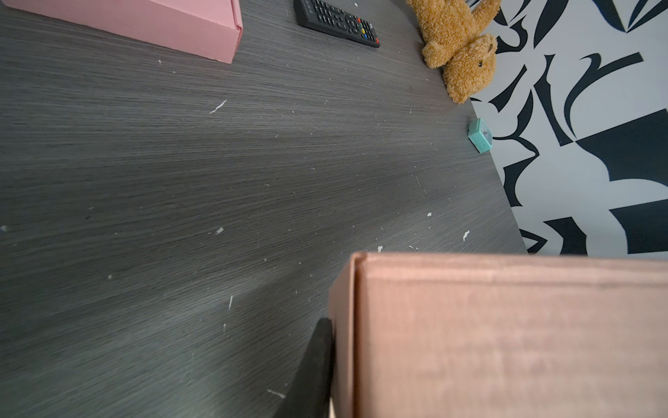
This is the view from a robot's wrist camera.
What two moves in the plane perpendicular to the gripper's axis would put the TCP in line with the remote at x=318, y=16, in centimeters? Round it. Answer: 3 cm left and 16 cm up
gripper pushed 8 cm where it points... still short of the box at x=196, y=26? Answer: Yes
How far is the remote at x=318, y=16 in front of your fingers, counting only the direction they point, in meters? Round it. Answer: ~0.34 m
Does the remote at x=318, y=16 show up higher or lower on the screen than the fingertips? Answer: Higher
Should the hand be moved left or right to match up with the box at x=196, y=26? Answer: Left
